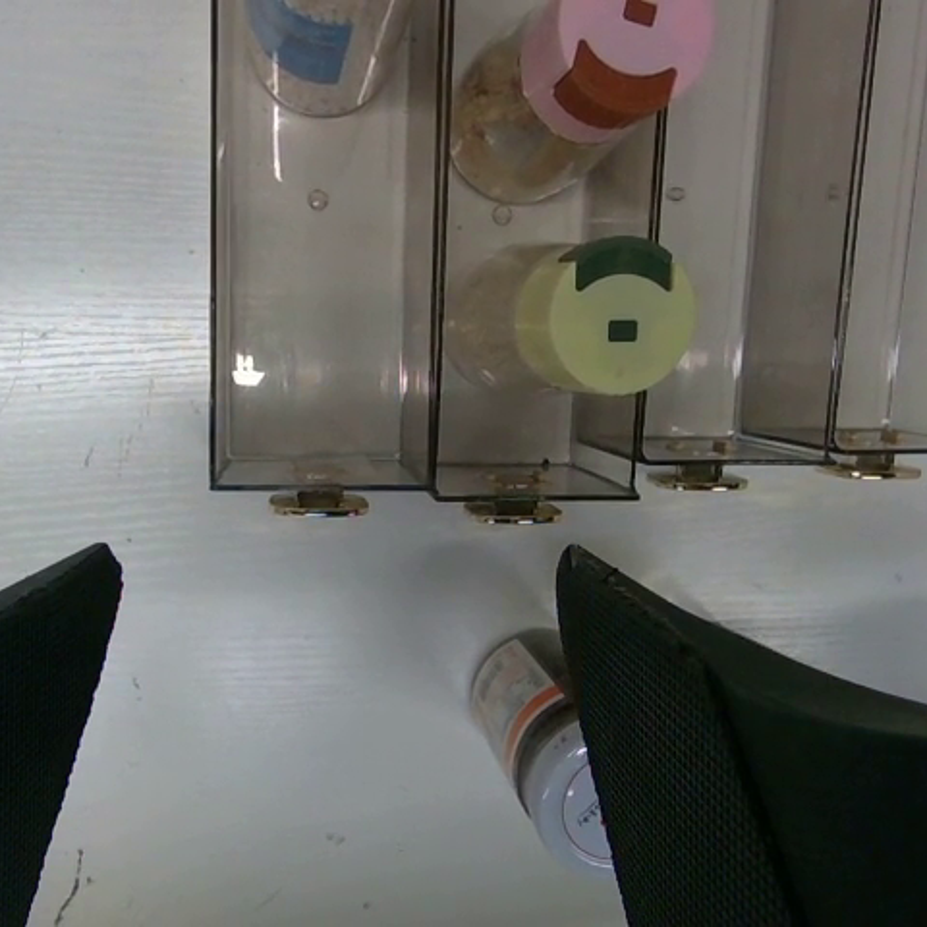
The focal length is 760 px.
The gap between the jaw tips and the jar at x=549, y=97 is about 16.6 cm.
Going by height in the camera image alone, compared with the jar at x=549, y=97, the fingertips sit lower.
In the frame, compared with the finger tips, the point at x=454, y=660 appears lower.
